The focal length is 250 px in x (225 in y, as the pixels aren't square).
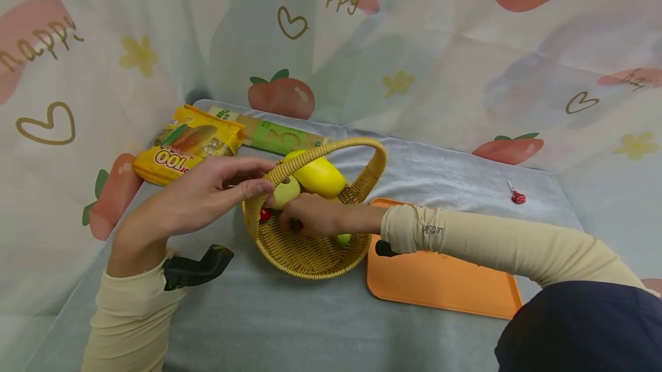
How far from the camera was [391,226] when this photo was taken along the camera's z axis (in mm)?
290

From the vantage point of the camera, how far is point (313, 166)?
1.445 feet

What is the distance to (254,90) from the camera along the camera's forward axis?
567mm

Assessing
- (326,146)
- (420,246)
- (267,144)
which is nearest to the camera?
(326,146)

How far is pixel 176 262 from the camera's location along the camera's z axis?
25.2cm

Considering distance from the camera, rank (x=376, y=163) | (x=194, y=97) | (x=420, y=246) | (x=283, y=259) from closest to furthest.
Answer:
(x=420, y=246) < (x=376, y=163) < (x=283, y=259) < (x=194, y=97)

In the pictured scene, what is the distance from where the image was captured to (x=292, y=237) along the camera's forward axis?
1.485ft

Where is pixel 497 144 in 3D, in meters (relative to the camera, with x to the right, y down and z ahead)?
(0.461, -0.121, 0.646)

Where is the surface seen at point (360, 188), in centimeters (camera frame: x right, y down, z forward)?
(7.2, 0.4, 43.0)

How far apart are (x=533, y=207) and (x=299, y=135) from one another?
1.996ft

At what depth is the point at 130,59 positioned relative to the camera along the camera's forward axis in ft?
1.298

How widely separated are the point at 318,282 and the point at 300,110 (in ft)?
1.422

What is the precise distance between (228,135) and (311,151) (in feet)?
0.925

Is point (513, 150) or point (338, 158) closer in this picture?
point (338, 158)

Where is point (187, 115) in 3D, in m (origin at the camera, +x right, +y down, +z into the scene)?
(-0.242, -0.145, 0.461)

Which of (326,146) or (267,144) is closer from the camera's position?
(326,146)

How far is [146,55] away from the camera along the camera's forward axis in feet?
1.366

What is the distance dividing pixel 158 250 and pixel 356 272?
1.036 ft

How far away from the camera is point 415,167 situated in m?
0.620

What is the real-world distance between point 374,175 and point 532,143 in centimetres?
53.5

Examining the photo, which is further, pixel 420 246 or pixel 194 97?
pixel 194 97

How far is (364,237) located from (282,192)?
167 millimetres

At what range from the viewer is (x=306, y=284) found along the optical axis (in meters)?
0.413
